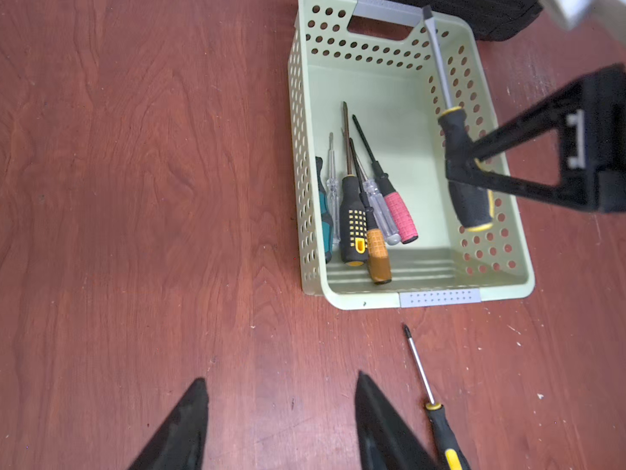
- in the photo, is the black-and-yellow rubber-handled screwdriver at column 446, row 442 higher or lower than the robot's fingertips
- Lower.
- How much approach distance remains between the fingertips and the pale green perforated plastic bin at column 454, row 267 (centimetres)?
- Approx. 21.4 cm.
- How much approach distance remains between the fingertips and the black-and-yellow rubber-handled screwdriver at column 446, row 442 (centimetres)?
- Approx. 9.1 cm.
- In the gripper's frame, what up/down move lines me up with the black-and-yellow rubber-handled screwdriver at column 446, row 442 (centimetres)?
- Down 21.3 cm.
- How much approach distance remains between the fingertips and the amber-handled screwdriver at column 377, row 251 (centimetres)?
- Approx. 19.5 cm.
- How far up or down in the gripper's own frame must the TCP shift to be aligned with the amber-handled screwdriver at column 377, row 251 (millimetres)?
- Down 79 mm.
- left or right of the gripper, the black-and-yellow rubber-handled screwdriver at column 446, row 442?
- Right.
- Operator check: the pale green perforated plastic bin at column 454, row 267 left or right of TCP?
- Right.
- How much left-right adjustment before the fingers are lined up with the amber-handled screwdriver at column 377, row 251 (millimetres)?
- Right 97 mm.
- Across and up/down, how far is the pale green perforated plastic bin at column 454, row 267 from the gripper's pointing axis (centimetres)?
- Right 19.7 cm; down 11.2 cm.
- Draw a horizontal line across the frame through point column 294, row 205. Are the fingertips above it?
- No.
